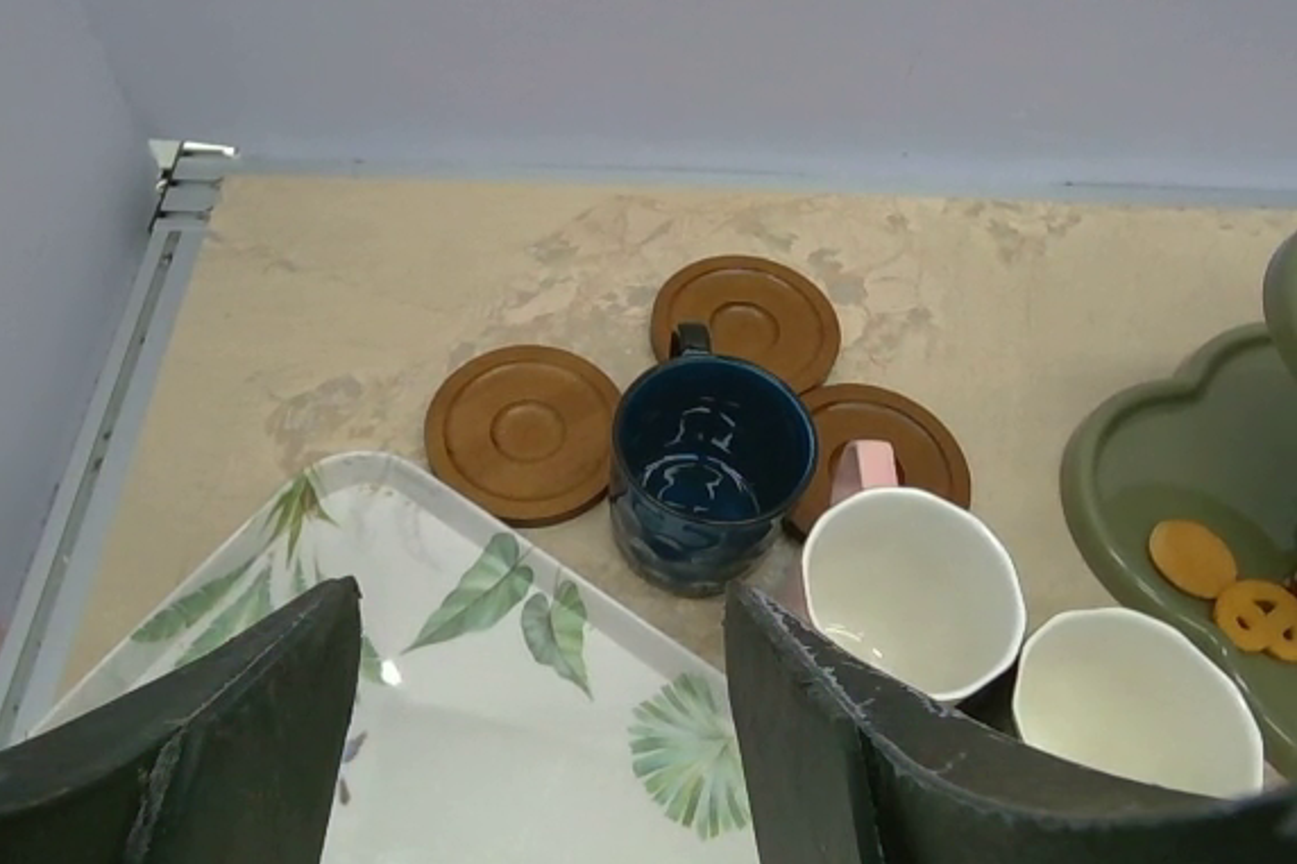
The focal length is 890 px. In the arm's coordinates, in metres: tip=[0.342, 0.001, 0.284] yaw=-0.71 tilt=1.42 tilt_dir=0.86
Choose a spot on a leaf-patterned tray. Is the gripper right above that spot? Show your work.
Leaf-patterned tray: pixel (540, 819)
Going straight down, the gripper lands at: (554, 857)
Gap right in the picture ~ -0.006 m
Gap up in the picture ~ 0.015 m
Picture right, in the arm's axes = (cos(yaw), sin(yaw)) = (cos(-0.71), sin(-0.71)) = (0.758, -0.652)
Picture up, in the arm's axes = (-sin(yaw), cos(yaw)) = (0.652, 0.758)
Move = gap right * picture right + gap up * picture up = -0.006 * (0.758, -0.652) + 0.015 * (0.652, 0.758) = (0.005, 0.015) m
Target = tip + move = (0.342, 0.001) + (0.005, 0.015) = (0.347, 0.016) m
Length of the move = sqrt(0.005**2 + 0.015**2) = 0.016 m
Lined up (within 0.02 m)? 0.016 < 0.02, so yes
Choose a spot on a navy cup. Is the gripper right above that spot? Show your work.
Navy cup: pixel (713, 434)
Going straight down, the gripper lands at: (554, 857)
Gap right in the picture ~ 0.074 m
Gap up in the picture ~ 0.182 m
Picture right, in the arm's axes = (cos(yaw), sin(yaw)) = (cos(-0.71), sin(-0.71)) = (0.758, -0.652)
Picture up, in the arm's axes = (-sin(yaw), cos(yaw)) = (0.652, 0.758)
Move = gap right * picture right + gap up * picture up = 0.074 * (0.758, -0.652) + 0.182 * (0.652, 0.758) = (0.175, 0.090) m
Target = tip + move = (0.342, 0.001) + (0.175, 0.090) = (0.517, 0.091) m
Length of the move = sqrt(0.175**2 + 0.090**2) = 0.197 m
Lined up (within 0.02 m)? 0.197 >= 0.02, so no
